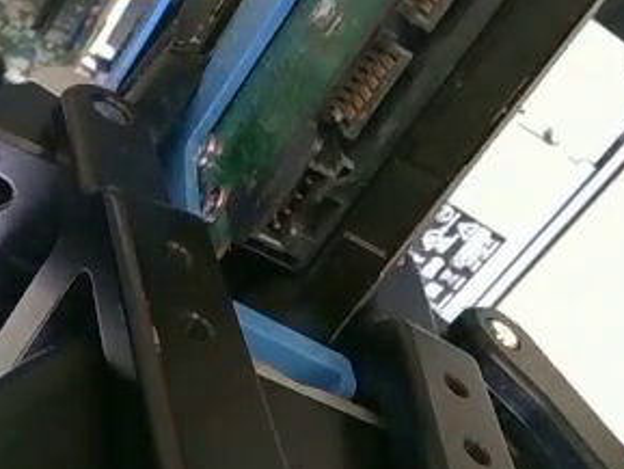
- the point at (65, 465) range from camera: 72 mm
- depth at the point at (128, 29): 371 mm
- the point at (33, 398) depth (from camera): 76 mm
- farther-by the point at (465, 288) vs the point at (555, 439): 256 mm
